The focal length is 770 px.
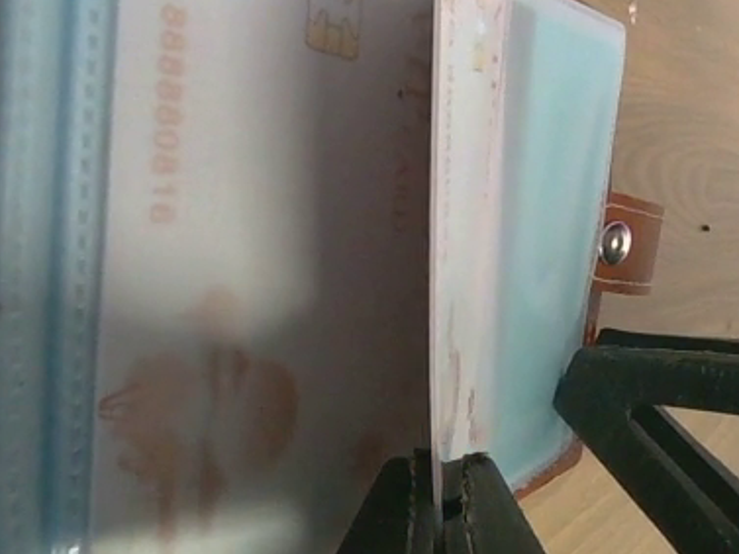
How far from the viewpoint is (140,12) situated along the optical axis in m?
0.068

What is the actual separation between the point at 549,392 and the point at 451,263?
5.7cm

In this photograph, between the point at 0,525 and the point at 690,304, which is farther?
the point at 690,304

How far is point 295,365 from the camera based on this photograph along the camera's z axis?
0.092 metres

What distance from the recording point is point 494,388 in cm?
13.3

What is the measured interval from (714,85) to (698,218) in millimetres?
48

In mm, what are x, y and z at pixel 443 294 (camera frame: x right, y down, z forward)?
(10, 2, 107)

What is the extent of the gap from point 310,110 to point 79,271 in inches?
1.27

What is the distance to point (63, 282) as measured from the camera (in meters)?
0.067

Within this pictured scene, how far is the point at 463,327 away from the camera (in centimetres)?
11.6

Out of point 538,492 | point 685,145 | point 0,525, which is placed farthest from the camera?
point 685,145

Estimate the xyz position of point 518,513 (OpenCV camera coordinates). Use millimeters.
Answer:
(15, 24, 77)

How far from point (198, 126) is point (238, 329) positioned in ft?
0.072

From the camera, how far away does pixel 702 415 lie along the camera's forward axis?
0.295m

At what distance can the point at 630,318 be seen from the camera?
213mm

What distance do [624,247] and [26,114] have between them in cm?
13.5

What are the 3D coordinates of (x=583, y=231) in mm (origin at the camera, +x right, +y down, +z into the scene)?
(43, -9, 151)

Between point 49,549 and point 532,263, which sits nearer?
point 49,549

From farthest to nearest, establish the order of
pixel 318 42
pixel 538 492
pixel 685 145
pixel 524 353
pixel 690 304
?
pixel 690 304 > pixel 685 145 > pixel 538 492 > pixel 524 353 > pixel 318 42

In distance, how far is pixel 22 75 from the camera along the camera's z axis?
6.1 centimetres

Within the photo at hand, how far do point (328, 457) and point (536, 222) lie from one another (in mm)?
60

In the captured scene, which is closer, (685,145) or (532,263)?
(532,263)

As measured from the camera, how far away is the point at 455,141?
0.348ft
